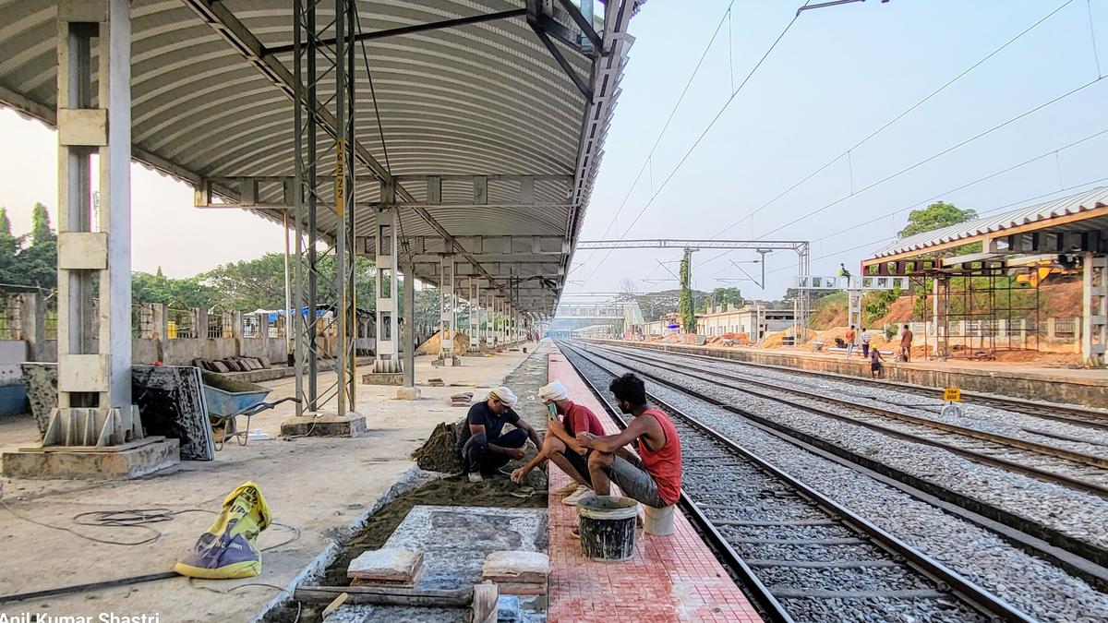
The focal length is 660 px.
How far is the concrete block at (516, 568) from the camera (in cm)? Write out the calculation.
Opposite edges: (482, 566), (550, 567)
Actual size ≈ 35.2 cm
Size in pixels = √((550 - 482)² + (567 - 566)²) = 68 px
Depth = focal length · actual size / size in pixels = 660 · 35.2 / 68 = 341.6 cm
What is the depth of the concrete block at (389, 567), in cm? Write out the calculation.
Opposite edges: (348, 564), (421, 565)
Actual size ≈ 38.3 cm
Size in pixels = √((421 - 348)² + (565 - 564)²) = 73 px
Depth = focal length · actual size / size in pixels = 660 · 38.3 / 73 = 346.3 cm
